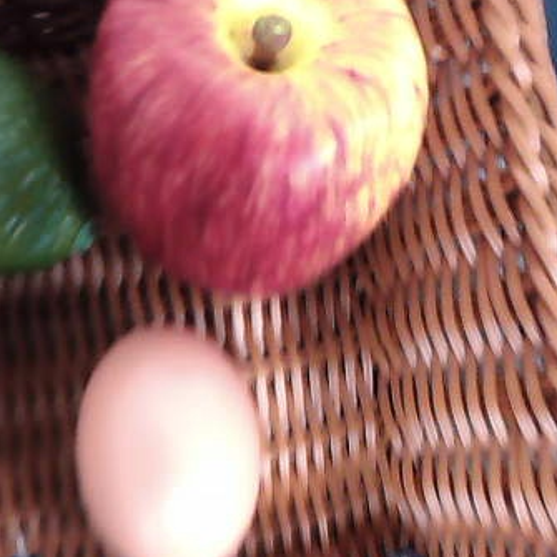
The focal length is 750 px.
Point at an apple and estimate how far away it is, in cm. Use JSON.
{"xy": [256, 120], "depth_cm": 13.3}
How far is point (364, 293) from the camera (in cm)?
20.7
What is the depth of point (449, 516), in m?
0.195
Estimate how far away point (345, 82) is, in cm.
13.6
